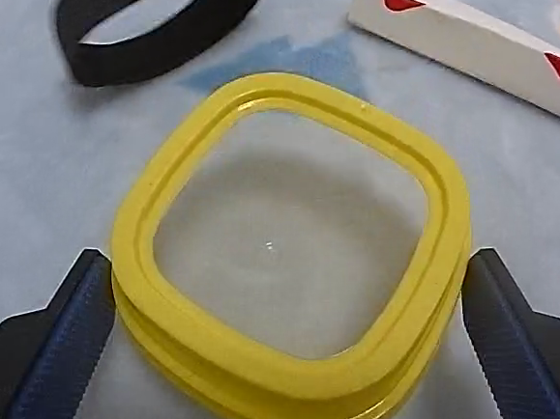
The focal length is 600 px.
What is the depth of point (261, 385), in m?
0.092
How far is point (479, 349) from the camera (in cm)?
10.5
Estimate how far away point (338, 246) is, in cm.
14.4
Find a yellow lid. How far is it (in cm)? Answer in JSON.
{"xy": [286, 399], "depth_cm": 9.1}
